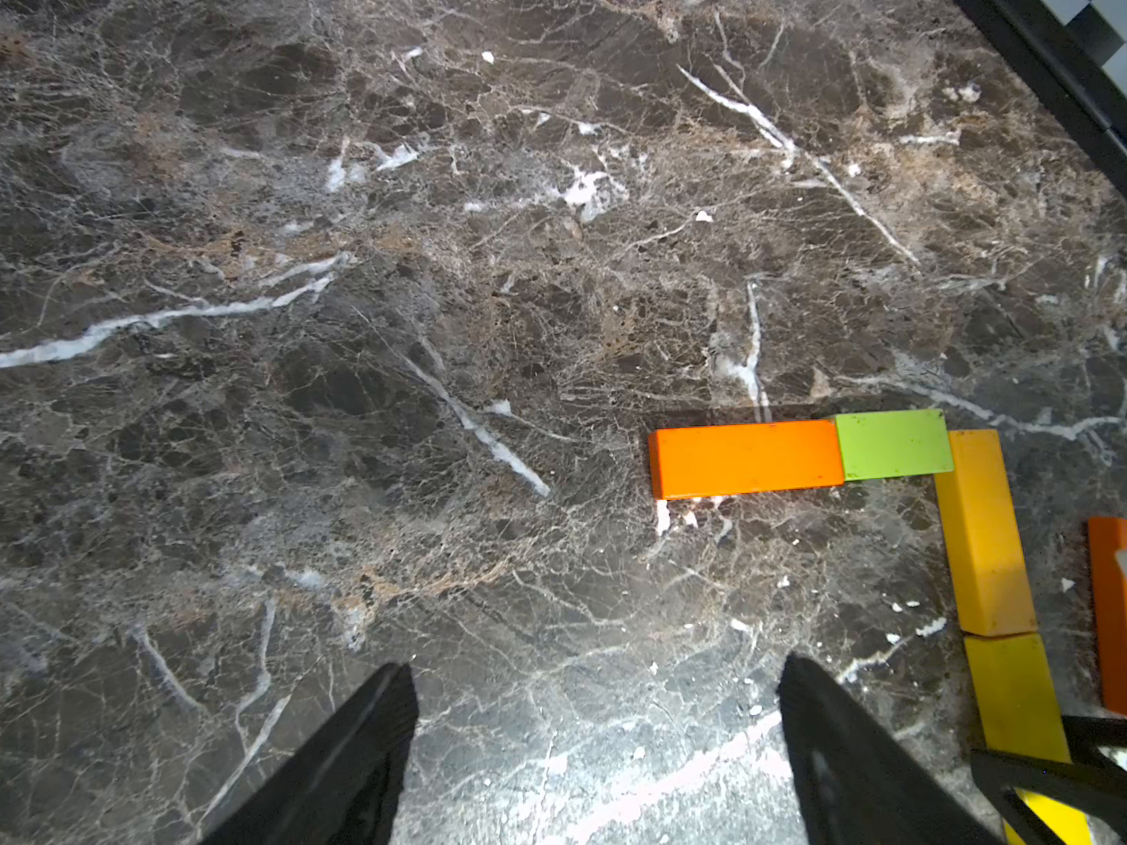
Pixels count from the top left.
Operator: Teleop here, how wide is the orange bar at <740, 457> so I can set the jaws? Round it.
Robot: 3 cm
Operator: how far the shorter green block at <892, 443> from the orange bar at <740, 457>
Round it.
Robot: 8 cm
